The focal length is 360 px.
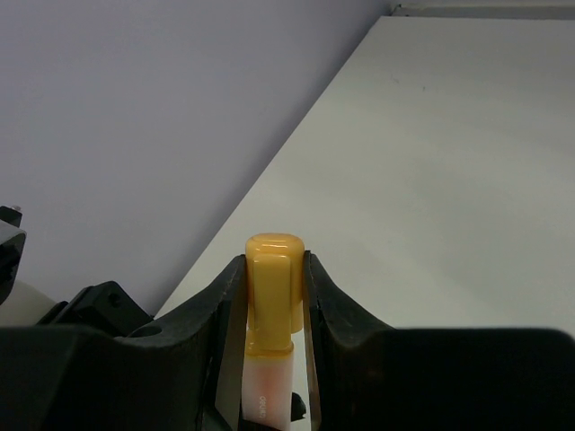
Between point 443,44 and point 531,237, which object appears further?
point 443,44

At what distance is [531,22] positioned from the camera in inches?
18.96

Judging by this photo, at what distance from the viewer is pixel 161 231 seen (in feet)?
1.91

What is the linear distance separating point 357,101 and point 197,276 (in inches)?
15.78

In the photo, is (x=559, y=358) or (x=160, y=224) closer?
(x=559, y=358)

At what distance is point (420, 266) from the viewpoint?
1.331ft

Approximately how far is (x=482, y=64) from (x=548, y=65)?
8.1cm

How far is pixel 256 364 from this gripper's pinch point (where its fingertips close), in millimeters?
45

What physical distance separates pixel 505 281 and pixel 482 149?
16.8 cm

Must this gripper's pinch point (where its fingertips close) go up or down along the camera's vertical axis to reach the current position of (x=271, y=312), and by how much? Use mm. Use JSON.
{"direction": "down", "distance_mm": 19}

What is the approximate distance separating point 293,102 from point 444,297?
0.42 m

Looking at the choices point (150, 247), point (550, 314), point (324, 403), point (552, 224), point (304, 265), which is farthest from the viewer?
point (150, 247)

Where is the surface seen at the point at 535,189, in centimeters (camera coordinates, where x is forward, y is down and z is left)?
(37.6, -3.0, -26.3)

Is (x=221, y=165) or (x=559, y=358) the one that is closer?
(x=559, y=358)

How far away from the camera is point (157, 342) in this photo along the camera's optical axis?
0.205 feet

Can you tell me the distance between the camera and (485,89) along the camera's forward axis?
46.8cm

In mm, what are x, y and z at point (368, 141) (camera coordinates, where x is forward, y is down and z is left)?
(537, -116, -120)

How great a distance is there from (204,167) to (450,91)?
1.274 ft

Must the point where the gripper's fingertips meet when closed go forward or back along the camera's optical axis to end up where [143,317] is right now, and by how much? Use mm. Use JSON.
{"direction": "forward", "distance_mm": 27}

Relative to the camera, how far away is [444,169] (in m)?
0.45

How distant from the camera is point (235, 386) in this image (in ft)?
0.34

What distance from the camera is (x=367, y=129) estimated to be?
551 mm

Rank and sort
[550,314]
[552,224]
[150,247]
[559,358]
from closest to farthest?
[559,358] < [550,314] < [552,224] < [150,247]

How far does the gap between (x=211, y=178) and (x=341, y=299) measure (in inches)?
20.78

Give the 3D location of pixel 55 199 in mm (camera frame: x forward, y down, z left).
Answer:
(469, -25, 312)

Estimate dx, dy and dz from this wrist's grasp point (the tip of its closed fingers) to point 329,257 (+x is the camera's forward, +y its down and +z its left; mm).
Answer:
(330, 33, -59)

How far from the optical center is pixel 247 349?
15.1 centimetres
